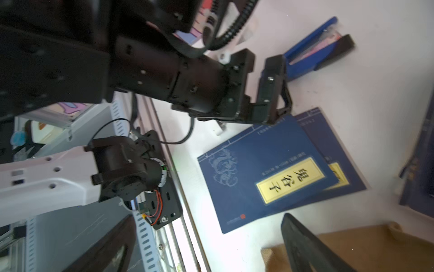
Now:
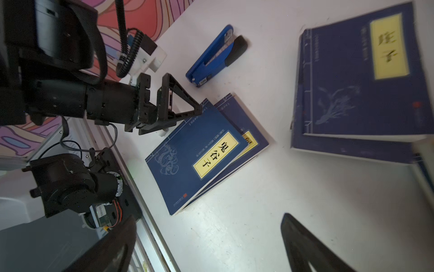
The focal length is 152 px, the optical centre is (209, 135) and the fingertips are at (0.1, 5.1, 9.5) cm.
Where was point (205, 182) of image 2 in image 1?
[270, 209]
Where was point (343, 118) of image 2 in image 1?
out of view
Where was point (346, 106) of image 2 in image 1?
out of view
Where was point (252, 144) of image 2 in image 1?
[340, 182]
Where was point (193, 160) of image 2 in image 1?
[258, 178]
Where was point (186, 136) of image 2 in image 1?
[252, 145]
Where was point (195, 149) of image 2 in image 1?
[262, 165]
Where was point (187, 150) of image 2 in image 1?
[251, 164]
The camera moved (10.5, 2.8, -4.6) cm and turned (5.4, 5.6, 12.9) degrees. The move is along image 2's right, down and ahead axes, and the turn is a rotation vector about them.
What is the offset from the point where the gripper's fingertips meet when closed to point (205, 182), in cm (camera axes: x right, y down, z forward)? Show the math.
Match in image 1: (270, 209)
Lens distortion: small
Corrected for the turn = (270, 209) rotated by (-5.4, -5.6, -12.9) degrees = (272, 210)
Disparity in x = 272 - 205 = 67 px
Pixels from centre = 272 - 209 = 63 px
Depth = (focal length × move right - pixels from centre × move ahead) / disparity = (152 × 10.5 - 63 × (-4.6)) / 67 = (1596 - (-289.8)) / 67 = 1885.8 / 67 = 28.1 cm
Right of the camera ≈ -0.8 cm
Down from the camera ≈ 8.0 cm
Offset = (right, down, depth) - fingertips = (-0.8, 8.0, 28.1) - (0.1, 5.1, 9.5) = (-0.9, 2.9, 18.6) cm
If I closed now, would that point be between the fingertips? no
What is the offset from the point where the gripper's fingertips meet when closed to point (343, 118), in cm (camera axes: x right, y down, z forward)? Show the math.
Match in image 1: out of view, so can't triangulate
Estimated depth ≈ 22.6 cm
Right of the camera ≈ 20.1 cm
Down from the camera ≈ -2.4 cm
Offset = (right, down, depth) - fingertips = (20.1, -2.4, 22.6) - (0.1, 5.1, 9.5) = (20.0, -7.5, 13.1) cm
If I closed now, would that point be between the fingertips? no
